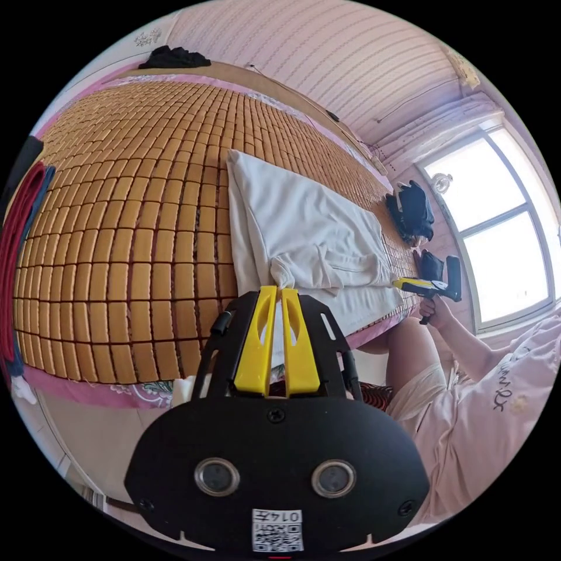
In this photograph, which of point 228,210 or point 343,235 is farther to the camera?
point 343,235

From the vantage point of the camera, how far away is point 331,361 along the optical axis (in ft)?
0.23

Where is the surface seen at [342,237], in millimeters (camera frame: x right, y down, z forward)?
(113, -93, 291)

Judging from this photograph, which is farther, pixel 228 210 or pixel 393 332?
pixel 393 332

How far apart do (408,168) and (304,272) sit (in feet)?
6.20

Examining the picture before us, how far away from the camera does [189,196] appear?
161 mm

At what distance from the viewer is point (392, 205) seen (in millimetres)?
619

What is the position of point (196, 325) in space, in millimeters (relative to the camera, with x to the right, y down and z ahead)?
(-80, 36, 140)

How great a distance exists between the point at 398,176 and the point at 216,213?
1.90m

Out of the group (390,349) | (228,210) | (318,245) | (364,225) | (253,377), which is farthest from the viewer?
(390,349)

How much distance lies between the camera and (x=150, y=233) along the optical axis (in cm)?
13.1

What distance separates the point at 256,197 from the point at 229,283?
125 millimetres

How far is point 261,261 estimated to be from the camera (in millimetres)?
173

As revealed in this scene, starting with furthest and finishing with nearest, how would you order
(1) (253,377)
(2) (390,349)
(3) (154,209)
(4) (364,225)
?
(2) (390,349) → (4) (364,225) → (3) (154,209) → (1) (253,377)

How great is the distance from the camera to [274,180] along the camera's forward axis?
9.16 inches

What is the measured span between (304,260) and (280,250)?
35 mm

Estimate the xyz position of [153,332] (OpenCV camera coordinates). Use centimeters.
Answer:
(-11.5, 4.0, 11.7)

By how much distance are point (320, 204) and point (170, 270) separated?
0.27m

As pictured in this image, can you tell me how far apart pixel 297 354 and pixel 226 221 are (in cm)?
17.0

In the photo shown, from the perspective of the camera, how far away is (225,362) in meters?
0.07

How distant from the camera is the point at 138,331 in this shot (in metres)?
0.11

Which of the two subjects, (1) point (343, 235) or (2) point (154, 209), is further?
(1) point (343, 235)

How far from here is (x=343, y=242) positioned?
0.29 meters
